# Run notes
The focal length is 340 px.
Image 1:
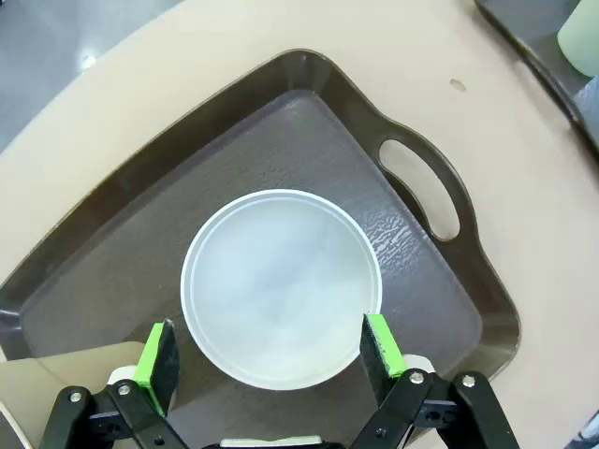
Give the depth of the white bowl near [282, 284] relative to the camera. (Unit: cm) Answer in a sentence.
The distance between the lens and the white bowl near [282, 284] is 22.1 centimeters.
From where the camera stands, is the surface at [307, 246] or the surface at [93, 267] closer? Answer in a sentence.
Measured from the camera, the closer of the surface at [307, 246] and the surface at [93, 267] is the surface at [307, 246].
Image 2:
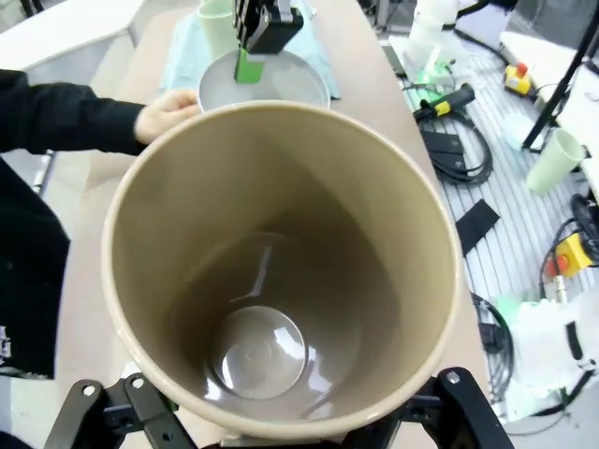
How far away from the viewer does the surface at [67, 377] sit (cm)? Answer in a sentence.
From the lens, the surface at [67, 377] is about 37.4 centimeters away.
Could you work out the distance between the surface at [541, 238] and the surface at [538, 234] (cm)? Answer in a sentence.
The Euclidean distance from the surface at [541, 238] to the surface at [538, 234] measures 1.1 centimeters.
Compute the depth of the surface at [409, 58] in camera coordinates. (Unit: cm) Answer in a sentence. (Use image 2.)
In camera coordinates, the surface at [409, 58] has a depth of 84.1 centimeters.
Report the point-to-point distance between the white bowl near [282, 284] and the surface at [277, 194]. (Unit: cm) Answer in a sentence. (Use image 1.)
Measured point to point, the white bowl near [282, 284] and the surface at [277, 194] are 6.4 centimeters apart.
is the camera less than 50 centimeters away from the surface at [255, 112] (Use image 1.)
yep
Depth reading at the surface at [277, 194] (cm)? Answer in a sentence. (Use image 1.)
The camera is separated from the surface at [277, 194] by 19.0 centimeters.
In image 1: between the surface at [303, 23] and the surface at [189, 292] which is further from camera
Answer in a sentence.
Given the surface at [303, 23] and the surface at [189, 292], the farther one from the lens is the surface at [303, 23].
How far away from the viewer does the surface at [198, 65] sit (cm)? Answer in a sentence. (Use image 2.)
Along the camera's viewing axis, the surface at [198, 65] is 64.4 centimeters out.
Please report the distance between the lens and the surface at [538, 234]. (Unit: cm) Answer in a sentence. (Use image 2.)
The depth of the surface at [538, 234] is 61.3 centimeters.
